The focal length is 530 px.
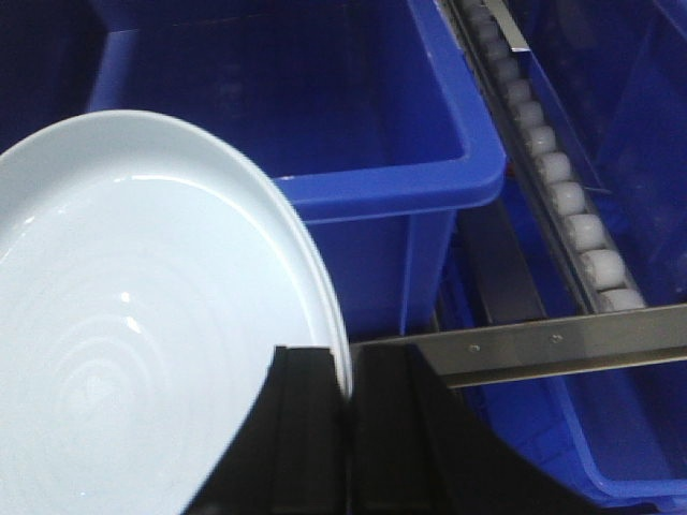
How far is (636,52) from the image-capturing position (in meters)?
0.380

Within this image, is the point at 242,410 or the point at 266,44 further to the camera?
the point at 266,44

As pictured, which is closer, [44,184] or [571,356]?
[44,184]

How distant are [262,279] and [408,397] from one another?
6.2 centimetres

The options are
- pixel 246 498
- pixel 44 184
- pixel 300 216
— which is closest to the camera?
pixel 246 498

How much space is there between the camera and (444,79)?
26.9 cm

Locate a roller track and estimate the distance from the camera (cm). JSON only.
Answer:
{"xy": [557, 184], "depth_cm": 46.1}

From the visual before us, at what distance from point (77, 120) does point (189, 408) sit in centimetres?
8.9

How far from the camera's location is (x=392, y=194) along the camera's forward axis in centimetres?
22.8

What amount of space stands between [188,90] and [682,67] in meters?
0.452

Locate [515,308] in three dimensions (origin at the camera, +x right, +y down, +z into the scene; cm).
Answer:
(11.8, 4.7, 36.5)

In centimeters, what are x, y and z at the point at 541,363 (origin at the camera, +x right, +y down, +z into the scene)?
(14.3, 8.9, 38.6)

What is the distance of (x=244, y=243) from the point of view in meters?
0.145

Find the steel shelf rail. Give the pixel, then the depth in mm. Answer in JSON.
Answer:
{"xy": [537, 343], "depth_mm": 371}

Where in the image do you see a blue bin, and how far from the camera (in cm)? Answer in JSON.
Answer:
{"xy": [322, 118], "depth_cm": 53.5}

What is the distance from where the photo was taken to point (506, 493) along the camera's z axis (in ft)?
0.222

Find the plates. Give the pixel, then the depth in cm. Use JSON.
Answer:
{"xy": [140, 322], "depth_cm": 14.9}

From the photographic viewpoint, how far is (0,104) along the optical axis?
0.443 meters

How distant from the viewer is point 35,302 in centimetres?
15.9

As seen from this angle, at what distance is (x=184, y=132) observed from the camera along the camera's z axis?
5.73 inches

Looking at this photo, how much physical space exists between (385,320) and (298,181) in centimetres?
14.4
